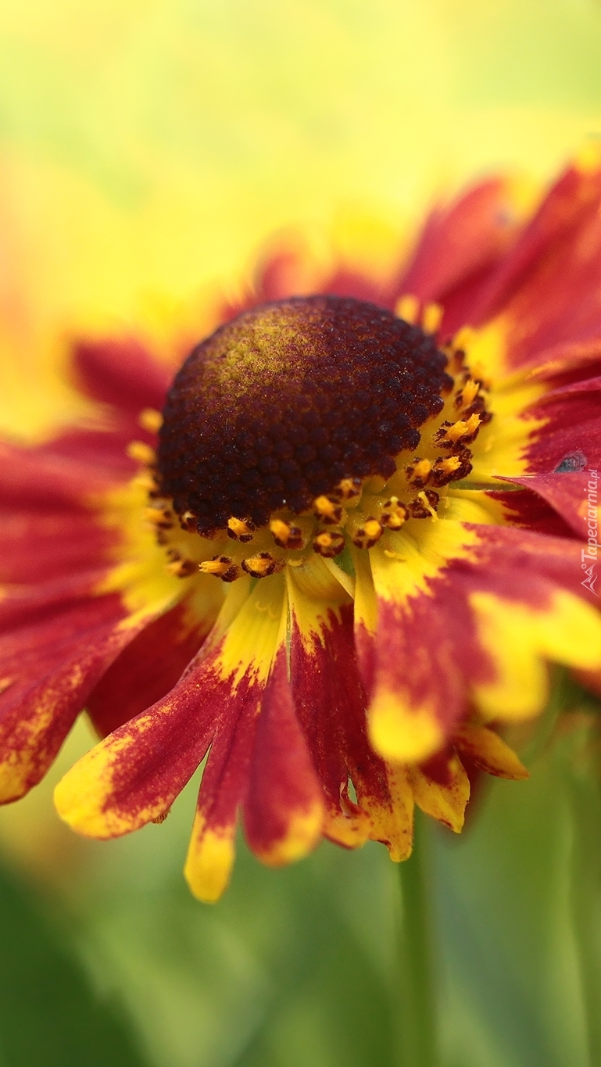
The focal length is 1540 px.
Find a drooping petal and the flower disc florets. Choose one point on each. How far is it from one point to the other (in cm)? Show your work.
Drooping petal: pixel (236, 734), depth ≈ 8.1 cm
Flower disc florets: pixel (295, 406), depth ≈ 8.7 cm
Gap across the image ≈ 1.8 cm
Depth gap = 8.7 − 8.1 = 0.6 cm
Straight-line distance = √(gap across the image² + depth gap²) = √(1.8² + 0.6²) = 1.9 cm
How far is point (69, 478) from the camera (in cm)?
10.8
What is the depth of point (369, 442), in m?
0.087
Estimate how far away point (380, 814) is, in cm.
7.8
